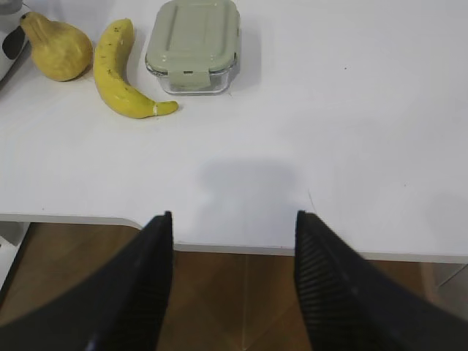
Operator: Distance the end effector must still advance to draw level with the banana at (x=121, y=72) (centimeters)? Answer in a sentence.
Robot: Along the tool axis, the banana at (x=121, y=72) sits beyond the tool tip by 36.0cm.
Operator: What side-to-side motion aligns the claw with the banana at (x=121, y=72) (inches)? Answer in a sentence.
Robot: Seen from the wrist camera, the banana at (x=121, y=72) is offset from the fingertips by 5.2in left.
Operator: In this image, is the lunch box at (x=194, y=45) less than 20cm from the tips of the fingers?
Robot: No.
